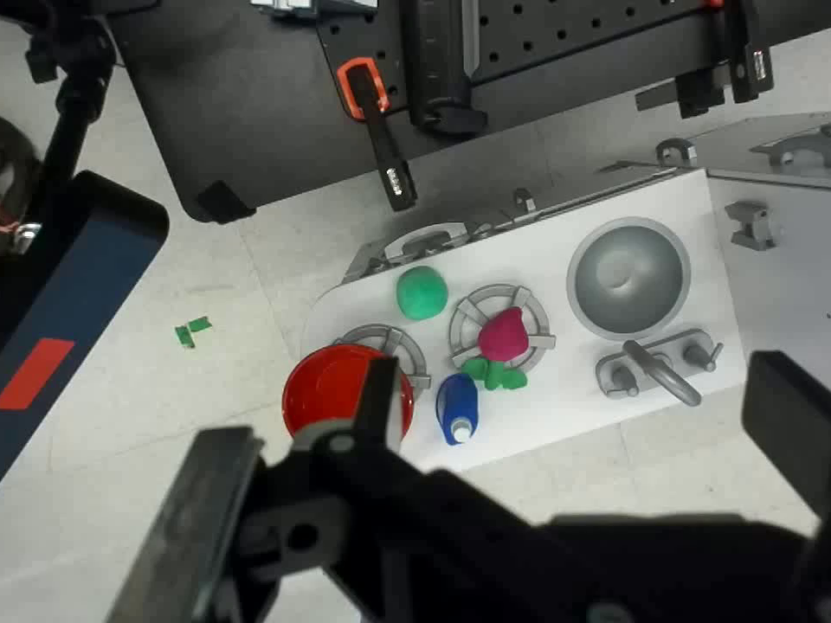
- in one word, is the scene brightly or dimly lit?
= brightly
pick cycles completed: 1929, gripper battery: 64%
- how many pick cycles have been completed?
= 1929 pick cycles have been completed.
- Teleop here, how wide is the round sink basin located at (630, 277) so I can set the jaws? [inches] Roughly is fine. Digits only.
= 7
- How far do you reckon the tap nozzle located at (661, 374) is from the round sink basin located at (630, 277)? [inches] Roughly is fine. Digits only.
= 7
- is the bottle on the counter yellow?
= no, it's blue with a white cap
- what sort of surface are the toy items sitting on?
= they're on the white countertop of a toy kitchen.
